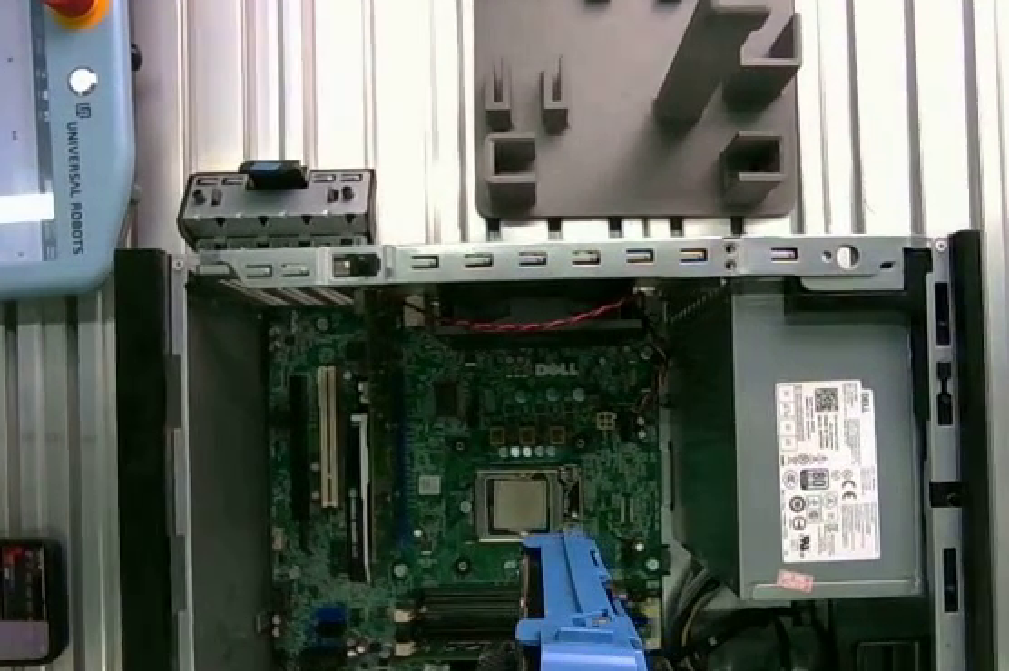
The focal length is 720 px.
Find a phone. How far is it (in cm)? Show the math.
Location: (11, 610)
Edges: (9, 539), (9, 664)
Apparent size = 664 − 539 = 125 px
Real size ≈ 7.9 cm
Depth = focal length × real size / apparent size = 720 × 7.9 / 125 = 45.5 cm
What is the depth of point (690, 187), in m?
0.461
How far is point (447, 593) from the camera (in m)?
0.442
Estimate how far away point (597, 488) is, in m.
0.447
